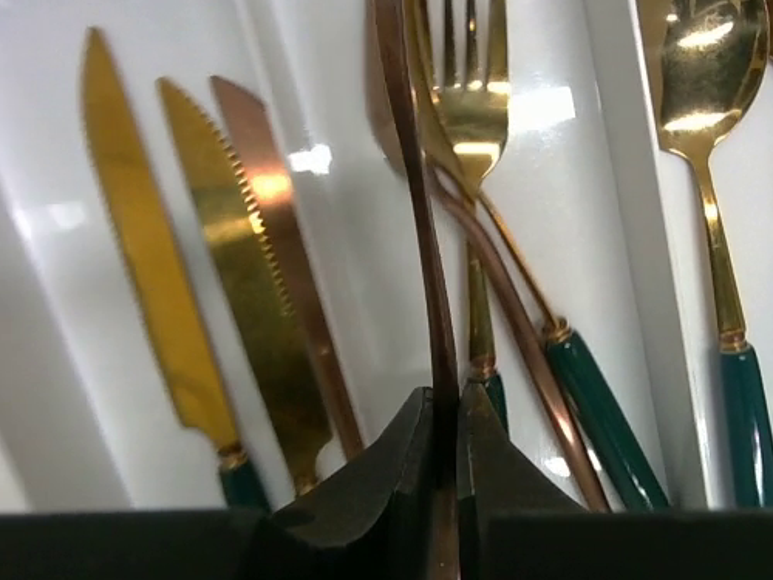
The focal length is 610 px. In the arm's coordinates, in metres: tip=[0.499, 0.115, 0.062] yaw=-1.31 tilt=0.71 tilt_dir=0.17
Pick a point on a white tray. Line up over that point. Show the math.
White tray: at (76, 427)
Spot straight below the gripper: (448, 374)
Offset right in the image ≈ -0.101 m
Offset up in the image ≈ -0.010 m
Image right, in the arm's axes = (cos(yaw), sin(yaw)) = (cos(-1.31), sin(-1.31)) = (0.258, -0.966)
Image up, in the arm's axes = (-sin(yaw), cos(yaw)) = (0.966, 0.258)
Move = offset right * image right + offset up * image up = -0.101 * (0.258, -0.966) + (-0.010) * (0.966, 0.258) = (-0.036, 0.095) m
New position = tip + move = (0.499, 0.115) + (-0.036, 0.095) = (0.463, 0.210) m
Length of the move = sqrt((-0.036)^2 + 0.095^2) = 0.102 m
Already lined up (within 0.02 m)? 0.102 >= 0.02, so no
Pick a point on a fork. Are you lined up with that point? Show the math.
Fork: at (472, 107)
Spot straight below the gripper: (448, 374)
Offset right in the image ≈ 0.007 m
Offset up in the image ≈ 0.070 m
Image right, in the arm's axes = (cos(yaw), sin(yaw)) = (cos(-1.31), sin(-1.31)) = (0.258, -0.966)
Image up, in the arm's axes = (-sin(yaw), cos(yaw)) = (0.966, 0.258)
Move = offset right * image right + offset up * image up = 0.007 * (0.258, -0.966) + 0.070 * (0.966, 0.258) = (0.069, 0.011) m
New position = tip + move = (0.499, 0.115) + (0.069, 0.011) = (0.568, 0.126) m
Length of the move = sqrt(0.069^2 + 0.011^2) = 0.070 m
Lined up (within 0.02 m)? 0.070 >= 0.02, so no
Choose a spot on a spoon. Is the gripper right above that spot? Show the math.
Spoon: at (702, 5)
Spot straight below the gripper: (448, 374)
Offset right in the image ≈ 0.063 m
Offset up in the image ≈ 0.094 m
Image right, in the arm's axes = (cos(yaw), sin(yaw)) = (cos(-1.31), sin(-1.31)) = (0.258, -0.966)
Image up, in the arm's axes = (-sin(yaw), cos(yaw)) = (0.966, 0.258)
Move = offset right * image right + offset up * image up = 0.063 * (0.258, -0.966) + 0.094 * (0.966, 0.258) = (0.107, -0.037) m
New position = tip + move = (0.499, 0.115) + (0.107, -0.037) = (0.606, 0.078) m
Length of the move = sqrt(0.107^2 + (-0.037)^2) = 0.113 m
Lined up (within 0.02 m)? 0.113 >= 0.02, so no
